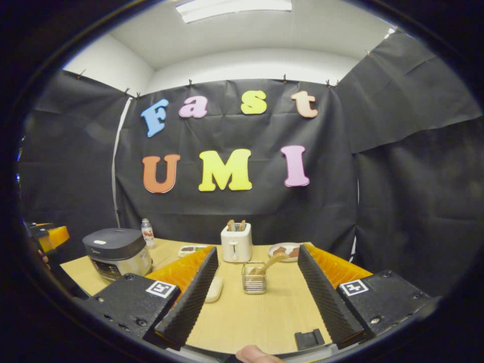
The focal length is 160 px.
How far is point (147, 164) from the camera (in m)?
1.028
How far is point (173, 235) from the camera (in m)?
1.000
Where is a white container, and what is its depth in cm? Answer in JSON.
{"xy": [235, 240], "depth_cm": 66.2}
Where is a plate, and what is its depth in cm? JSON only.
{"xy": [289, 245], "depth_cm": 83.6}
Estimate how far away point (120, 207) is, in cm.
97.8
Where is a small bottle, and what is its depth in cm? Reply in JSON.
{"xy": [145, 227], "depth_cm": 71.5}
